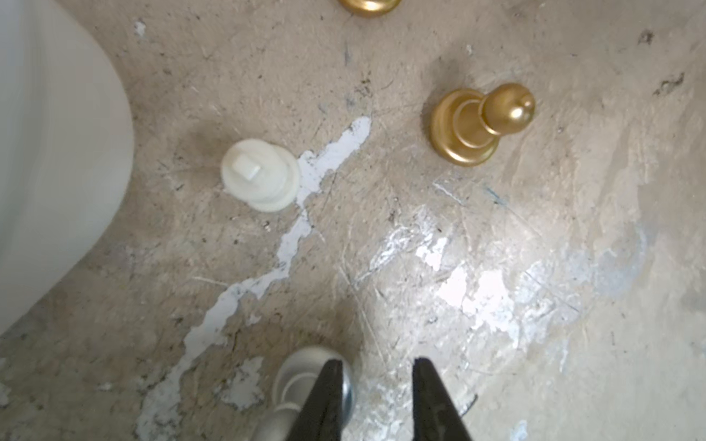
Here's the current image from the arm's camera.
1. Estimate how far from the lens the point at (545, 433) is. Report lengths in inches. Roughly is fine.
5 in or so.
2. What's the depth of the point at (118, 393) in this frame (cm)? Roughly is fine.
Around 12 cm.
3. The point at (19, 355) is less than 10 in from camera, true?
Yes.
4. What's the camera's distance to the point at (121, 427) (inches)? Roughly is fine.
Roughly 5 in.
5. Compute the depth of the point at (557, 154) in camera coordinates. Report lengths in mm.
Somewhere near 132 mm.
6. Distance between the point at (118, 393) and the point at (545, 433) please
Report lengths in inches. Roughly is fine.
Estimated: 6 in.
